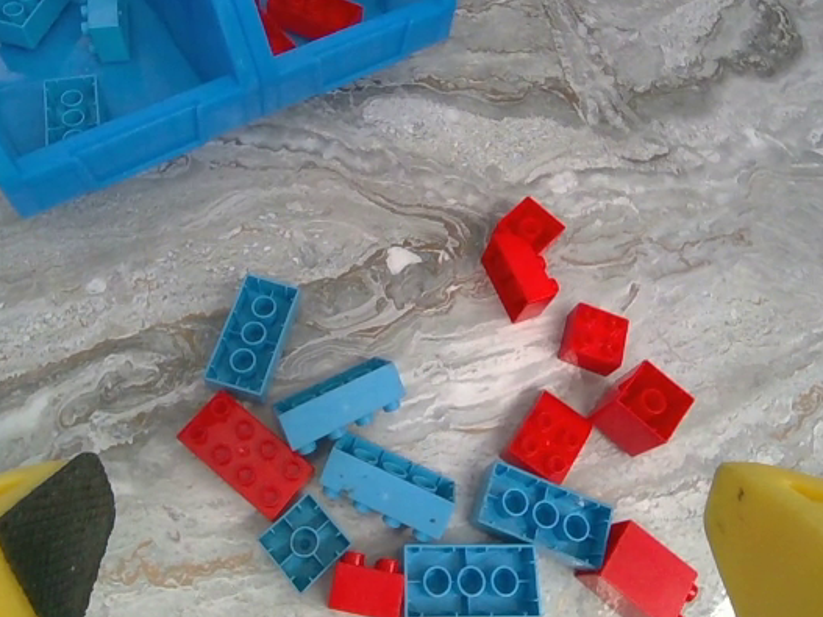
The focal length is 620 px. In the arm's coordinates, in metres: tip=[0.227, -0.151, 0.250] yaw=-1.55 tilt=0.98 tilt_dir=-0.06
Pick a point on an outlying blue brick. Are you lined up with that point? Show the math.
Outlying blue brick: pixel (253, 335)
Going straight down, the gripper lands at: (352, 577)
Offset right in the picture: about -0.058 m
Offset up in the picture: about 0.119 m
Picture right, in the arm's axes = (cos(yaw), sin(yaw)) = (cos(-1.55), sin(-1.55)) = (0.021, -1.000)
Picture up, in the arm's axes = (-sin(yaw), cos(yaw)) = (1.000, 0.021)
Move = offset right * picture right + offset up * picture up = -0.058 * (0.021, -1.000) + 0.119 * (1.000, 0.021) = (0.118, 0.060) m
Target = tip + move = (0.227, -0.151) + (0.118, 0.060) = (0.345, -0.091) m
Distance to move = sqrt(0.118^2 + 0.060^2) = 0.132 m
Lined up (within 0.02 m)? 0.132 >= 0.02, so no
